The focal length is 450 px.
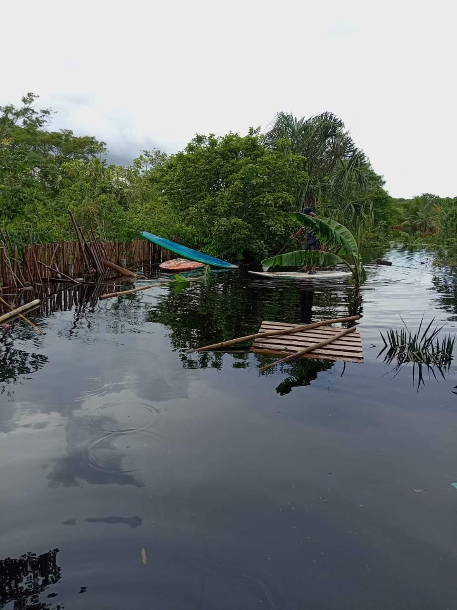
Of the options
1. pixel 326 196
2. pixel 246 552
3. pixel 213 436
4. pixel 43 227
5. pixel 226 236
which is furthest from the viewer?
pixel 326 196

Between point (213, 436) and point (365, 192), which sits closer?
point (213, 436)

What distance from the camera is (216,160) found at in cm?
1986

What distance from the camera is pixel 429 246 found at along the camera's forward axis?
37656mm

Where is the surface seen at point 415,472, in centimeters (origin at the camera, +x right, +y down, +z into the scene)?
(170, 152, 404)

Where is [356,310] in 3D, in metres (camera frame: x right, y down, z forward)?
(3.08, 0.13, 10.74)

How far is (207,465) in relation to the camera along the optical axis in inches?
159

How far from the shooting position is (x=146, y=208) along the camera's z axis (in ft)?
84.7

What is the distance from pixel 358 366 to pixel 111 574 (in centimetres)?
489

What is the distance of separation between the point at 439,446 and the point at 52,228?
1634 cm

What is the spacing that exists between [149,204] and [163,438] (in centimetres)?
2303

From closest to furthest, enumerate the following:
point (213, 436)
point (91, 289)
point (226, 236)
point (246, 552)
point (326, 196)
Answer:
point (246, 552), point (213, 436), point (91, 289), point (226, 236), point (326, 196)

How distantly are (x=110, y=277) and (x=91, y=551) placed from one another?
1321 cm

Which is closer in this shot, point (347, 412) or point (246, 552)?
point (246, 552)

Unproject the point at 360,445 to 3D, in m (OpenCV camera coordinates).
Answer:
(1.32, 1.41, 4.46)

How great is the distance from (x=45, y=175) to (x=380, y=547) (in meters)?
16.7

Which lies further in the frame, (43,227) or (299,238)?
(299,238)

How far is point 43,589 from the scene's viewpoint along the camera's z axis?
2.74 m

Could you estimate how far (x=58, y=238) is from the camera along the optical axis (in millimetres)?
17016

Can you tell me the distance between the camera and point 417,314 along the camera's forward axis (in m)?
10.5

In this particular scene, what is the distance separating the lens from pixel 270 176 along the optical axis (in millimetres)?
20406

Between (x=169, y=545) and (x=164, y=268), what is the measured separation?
1581 cm

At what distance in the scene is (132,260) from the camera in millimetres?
18906
